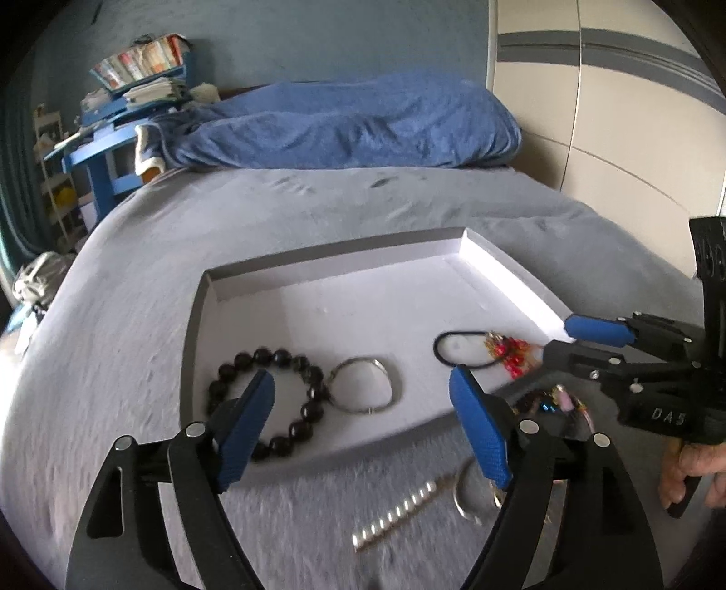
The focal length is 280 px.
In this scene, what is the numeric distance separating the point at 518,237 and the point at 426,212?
16.3 cm

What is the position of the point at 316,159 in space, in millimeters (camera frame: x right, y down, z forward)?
(-143, -438, 789)

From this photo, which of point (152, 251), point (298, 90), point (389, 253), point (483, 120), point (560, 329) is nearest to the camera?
point (560, 329)

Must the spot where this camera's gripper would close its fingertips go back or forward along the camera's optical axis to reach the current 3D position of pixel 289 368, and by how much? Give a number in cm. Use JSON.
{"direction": "forward", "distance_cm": 6.1}

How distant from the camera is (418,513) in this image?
11.5 centimetres

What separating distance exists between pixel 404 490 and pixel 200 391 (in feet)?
0.454

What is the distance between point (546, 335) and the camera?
0.719 ft

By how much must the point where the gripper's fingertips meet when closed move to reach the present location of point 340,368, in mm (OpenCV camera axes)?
(-15, 14, 64)

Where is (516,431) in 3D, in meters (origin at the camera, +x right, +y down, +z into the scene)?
(0.045, 0.039, 0.067)

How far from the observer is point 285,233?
0.374m

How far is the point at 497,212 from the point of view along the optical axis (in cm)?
49.0

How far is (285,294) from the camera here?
0.848ft

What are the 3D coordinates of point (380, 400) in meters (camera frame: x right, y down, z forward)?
(0.012, 0.066, 0.176)

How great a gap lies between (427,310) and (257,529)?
0.215 m

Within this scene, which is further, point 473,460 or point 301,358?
point 301,358

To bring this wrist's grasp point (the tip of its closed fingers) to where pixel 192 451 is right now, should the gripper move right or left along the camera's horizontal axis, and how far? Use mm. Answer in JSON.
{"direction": "left", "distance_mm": 46}

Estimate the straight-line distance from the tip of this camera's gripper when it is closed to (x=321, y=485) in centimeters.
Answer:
7.2

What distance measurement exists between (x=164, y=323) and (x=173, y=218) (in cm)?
32.6

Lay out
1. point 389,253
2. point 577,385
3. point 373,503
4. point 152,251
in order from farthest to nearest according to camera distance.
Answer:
point 152,251 > point 389,253 > point 577,385 > point 373,503

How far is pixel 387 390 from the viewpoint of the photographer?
0.181 meters

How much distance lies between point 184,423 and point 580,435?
0.257 metres

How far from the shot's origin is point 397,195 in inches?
20.29

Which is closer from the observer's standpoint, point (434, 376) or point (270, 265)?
point (434, 376)

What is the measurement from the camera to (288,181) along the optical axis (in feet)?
1.954

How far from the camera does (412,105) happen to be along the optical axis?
2.726 ft

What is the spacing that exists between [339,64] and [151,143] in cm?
118.7

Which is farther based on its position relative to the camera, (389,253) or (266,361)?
(389,253)
